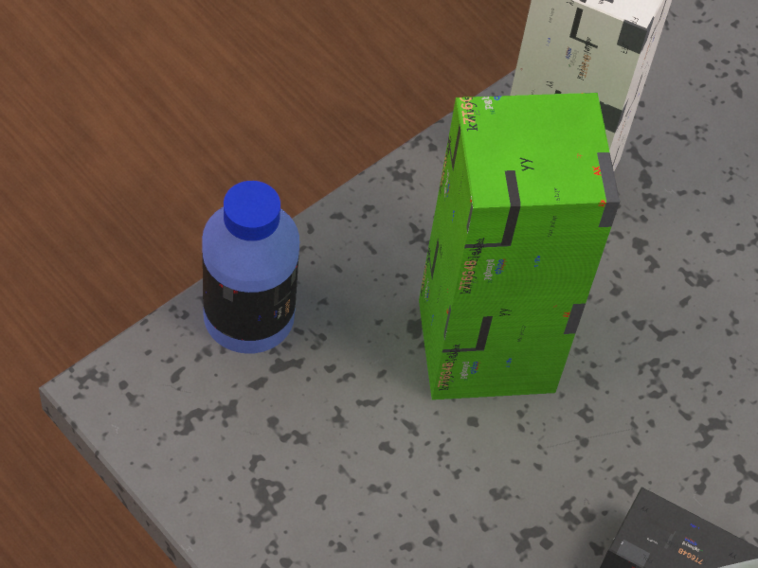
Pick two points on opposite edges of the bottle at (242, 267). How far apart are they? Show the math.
Real size ≈ 5.1 cm
Opposite edges: (203, 267), (297, 267)
Size in pixels = 297 - 203 = 94 px
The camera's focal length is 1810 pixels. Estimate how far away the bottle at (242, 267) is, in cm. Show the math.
Depth = focal length × real size / size in pixels = 1810 × 5.1 / 94 = 98.2 cm
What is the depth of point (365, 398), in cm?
102.6
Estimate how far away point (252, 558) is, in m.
0.970
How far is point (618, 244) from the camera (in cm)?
109.4
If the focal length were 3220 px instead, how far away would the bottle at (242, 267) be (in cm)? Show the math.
Depth = focal length × real size / size in pixels = 3220 × 5.1 / 94 = 174.7 cm
